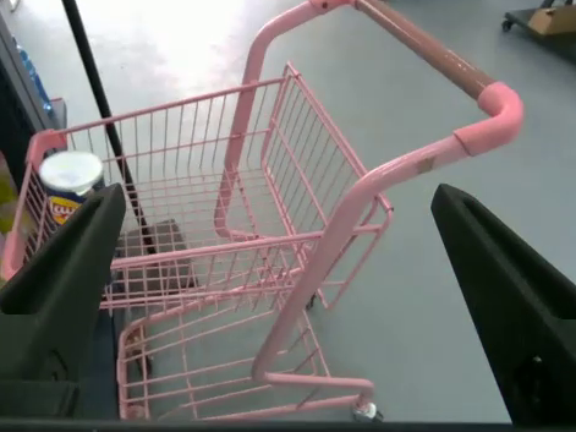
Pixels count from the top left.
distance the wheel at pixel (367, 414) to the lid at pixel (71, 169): 91.3 centimeters.
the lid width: 6.8 centimeters.
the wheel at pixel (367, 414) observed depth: 98.5 centimeters.
